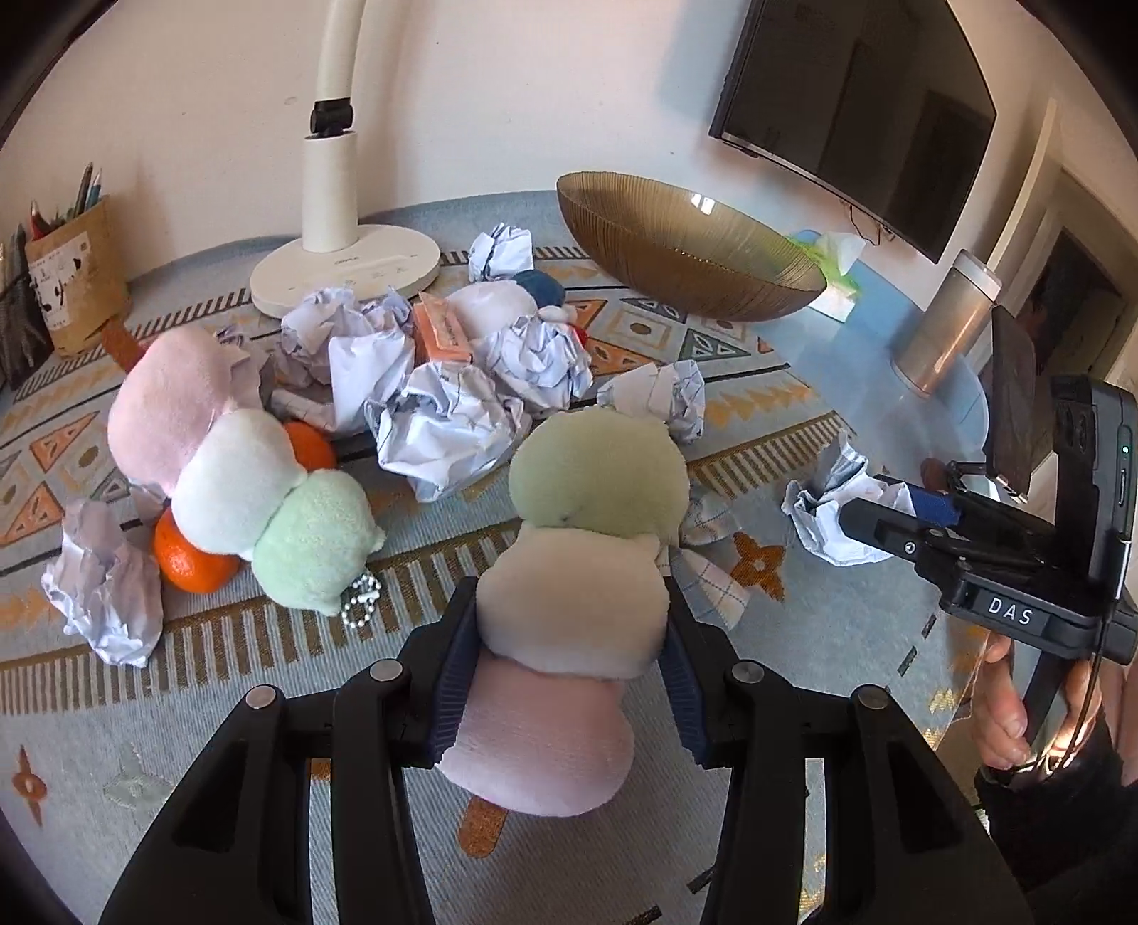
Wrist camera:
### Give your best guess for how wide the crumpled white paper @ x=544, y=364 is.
About 5.1 centimeters.

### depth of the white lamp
The depth is 28.3 centimeters.

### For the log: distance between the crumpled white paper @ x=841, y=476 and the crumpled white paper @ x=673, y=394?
It comes to 9.1 centimeters.

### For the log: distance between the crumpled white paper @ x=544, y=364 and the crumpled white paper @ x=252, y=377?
The distance is about 13.0 centimeters.

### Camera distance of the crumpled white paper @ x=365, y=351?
Maybe 15.8 centimeters.

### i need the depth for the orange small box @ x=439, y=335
Estimated at 18.4 centimeters.

